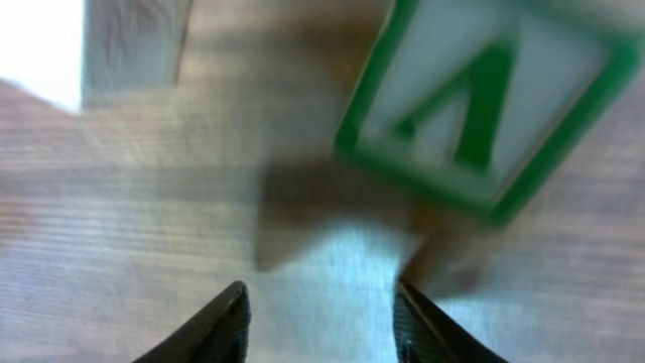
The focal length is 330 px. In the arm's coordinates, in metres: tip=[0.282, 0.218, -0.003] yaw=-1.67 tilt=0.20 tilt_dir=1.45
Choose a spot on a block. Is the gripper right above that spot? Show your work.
Block: at (494, 77)
Where the gripper would land: (323, 285)
Offset right in the image ≈ 0.036 m
Offset up in the image ≈ 0.063 m
Image right, in the arm's axes = (cos(yaw), sin(yaw)) = (cos(-1.67), sin(-1.67)) = (-0.099, -0.995)
Image up, in the arm's axes = (-sin(yaw), cos(yaw)) = (0.995, -0.099)
Move = offset right * image right + offset up * image up = 0.036 * (-0.099, -0.995) + 0.063 * (0.995, -0.099) = (0.059, -0.042) m
New position = tip + move = (0.282, 0.218) + (0.059, -0.042) = (0.341, 0.176) m
Length of the move = sqrt(0.059^2 + (-0.042)^2) = 0.072 m
Lined up (within 0.02 m)? 0.072 >= 0.02, so no
